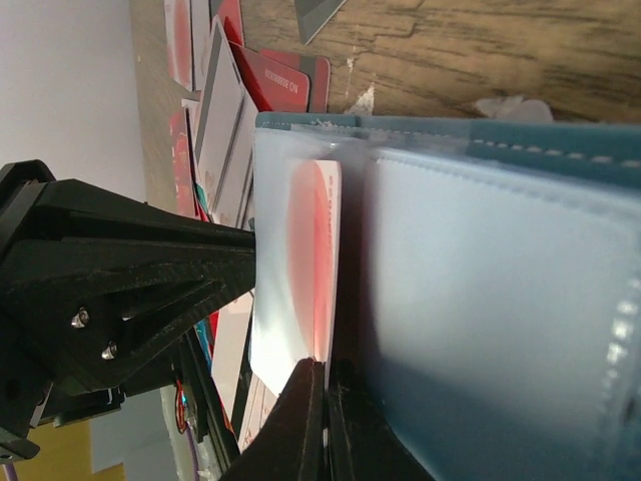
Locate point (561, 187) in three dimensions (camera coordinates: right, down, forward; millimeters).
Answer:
(27, -6, 43)

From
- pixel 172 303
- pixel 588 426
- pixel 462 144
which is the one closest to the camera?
pixel 588 426

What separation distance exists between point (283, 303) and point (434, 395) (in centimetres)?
6.3

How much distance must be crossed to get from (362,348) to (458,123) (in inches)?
1.87

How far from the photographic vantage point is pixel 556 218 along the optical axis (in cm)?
4.3

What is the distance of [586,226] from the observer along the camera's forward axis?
4.1 centimetres

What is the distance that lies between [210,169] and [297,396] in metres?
0.161

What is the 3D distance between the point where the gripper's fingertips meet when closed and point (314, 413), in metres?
0.028

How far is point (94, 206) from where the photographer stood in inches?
5.56

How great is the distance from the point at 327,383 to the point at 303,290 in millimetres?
29

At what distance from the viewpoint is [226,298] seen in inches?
6.02

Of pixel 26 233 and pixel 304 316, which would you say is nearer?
pixel 304 316

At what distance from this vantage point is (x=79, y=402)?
0.370 m

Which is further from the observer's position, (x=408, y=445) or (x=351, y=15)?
(x=351, y=15)

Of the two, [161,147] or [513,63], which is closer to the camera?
[513,63]

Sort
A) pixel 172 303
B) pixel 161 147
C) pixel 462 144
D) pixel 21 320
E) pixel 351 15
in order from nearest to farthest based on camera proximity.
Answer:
pixel 462 144, pixel 351 15, pixel 21 320, pixel 172 303, pixel 161 147

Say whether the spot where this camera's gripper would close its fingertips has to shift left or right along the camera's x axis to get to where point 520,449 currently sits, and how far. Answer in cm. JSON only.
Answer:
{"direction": "right", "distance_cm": 2.5}

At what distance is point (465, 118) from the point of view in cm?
7.1

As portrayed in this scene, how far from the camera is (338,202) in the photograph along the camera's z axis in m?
0.078

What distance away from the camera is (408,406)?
68 millimetres

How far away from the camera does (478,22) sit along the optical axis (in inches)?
2.62

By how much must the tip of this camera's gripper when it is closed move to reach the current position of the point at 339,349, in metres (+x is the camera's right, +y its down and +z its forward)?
(0.003, -0.009, -0.004)

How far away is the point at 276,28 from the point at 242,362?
0.144 m

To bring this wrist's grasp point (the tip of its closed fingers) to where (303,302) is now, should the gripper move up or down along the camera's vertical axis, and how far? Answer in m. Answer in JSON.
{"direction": "up", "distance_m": 0.018}

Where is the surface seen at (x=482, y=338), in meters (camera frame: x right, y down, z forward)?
(0.022, 0.013, 0.053)

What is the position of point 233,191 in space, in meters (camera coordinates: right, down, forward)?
(-0.039, -0.022, 0.181)

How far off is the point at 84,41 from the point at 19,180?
0.458m
